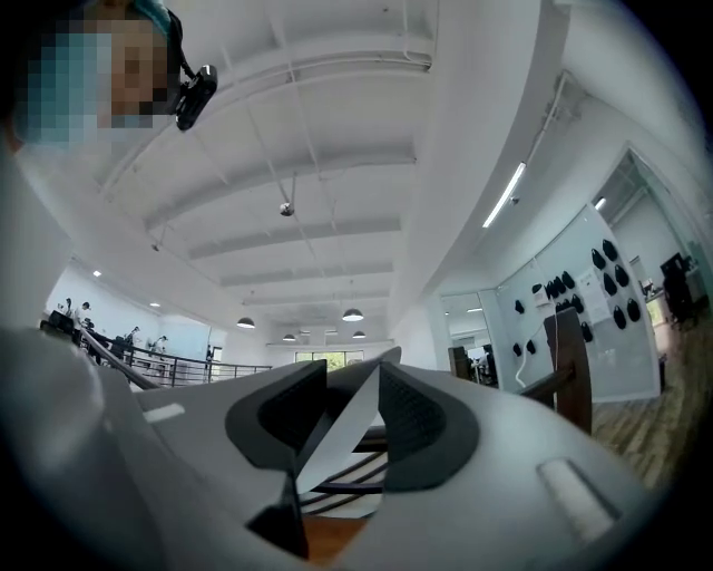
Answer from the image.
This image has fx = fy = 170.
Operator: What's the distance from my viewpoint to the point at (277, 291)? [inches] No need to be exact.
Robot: about 199 in
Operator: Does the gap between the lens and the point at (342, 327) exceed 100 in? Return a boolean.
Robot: true
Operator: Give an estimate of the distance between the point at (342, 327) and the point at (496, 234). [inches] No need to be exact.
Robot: about 206 in
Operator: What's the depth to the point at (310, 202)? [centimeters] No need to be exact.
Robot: about 269 cm
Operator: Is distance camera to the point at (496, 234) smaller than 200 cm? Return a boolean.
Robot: false
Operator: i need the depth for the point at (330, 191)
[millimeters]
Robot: about 2523 mm
